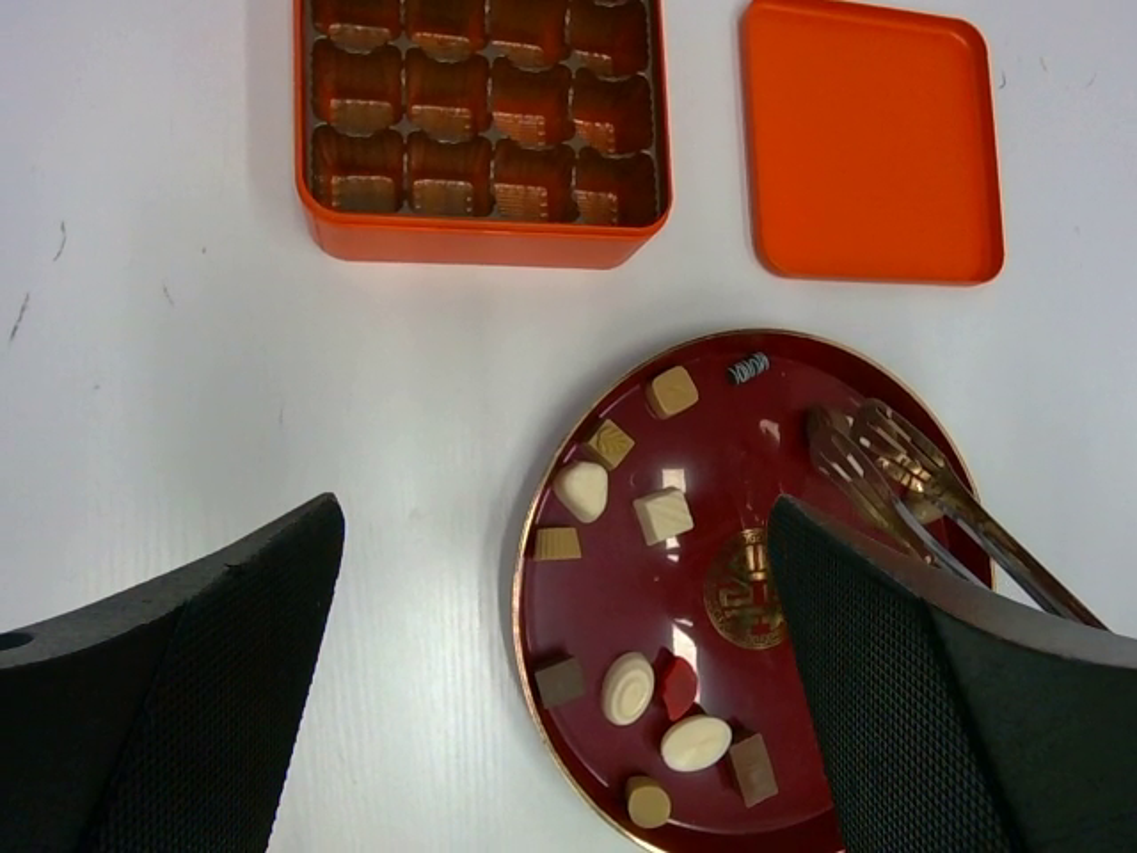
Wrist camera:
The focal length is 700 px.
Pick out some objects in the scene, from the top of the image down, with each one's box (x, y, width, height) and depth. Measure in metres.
- orange square lid: [743, 0, 261, 284], 0.459 m
- orange box: [293, 0, 379, 268], 0.324 m
- dark red round tray: [513, 331, 453, 522], 0.413 m
- beige square chocolate: [647, 366, 51, 53], 0.396 m
- metal tongs: [807, 400, 298, 229], 0.408 m
- beige square chocolate: [584, 419, 50, 52], 0.381 m
- white oval chocolate: [553, 460, 55, 64], 0.374 m
- beige square chocolate: [632, 489, 63, 57], 0.385 m
- beige square chocolate: [535, 528, 46, 34], 0.369 m
- white oval chocolate: [602, 652, 52, 75], 0.372 m
- red candy: [661, 656, 37, 65], 0.381 m
- brown square chocolate: [535, 658, 49, 51], 0.360 m
- white oval chocolate: [661, 716, 71, 57], 0.377 m
- beige square chocolate: [728, 734, 50, 75], 0.384 m

